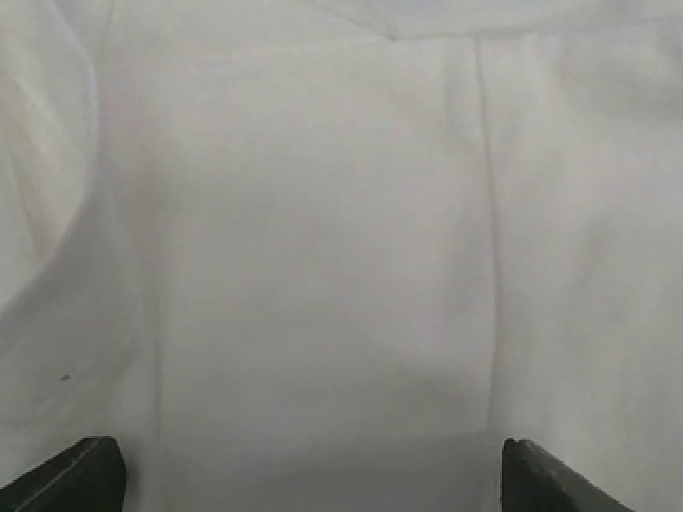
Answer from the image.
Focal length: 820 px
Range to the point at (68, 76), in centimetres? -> approximately 15.7 centimetres
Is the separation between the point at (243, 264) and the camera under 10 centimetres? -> no
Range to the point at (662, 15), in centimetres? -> approximately 17.4 centimetres
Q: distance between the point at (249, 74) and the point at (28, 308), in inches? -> approximately 2.4 inches
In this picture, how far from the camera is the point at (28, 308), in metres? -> approximately 0.147 metres
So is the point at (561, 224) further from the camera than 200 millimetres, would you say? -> no
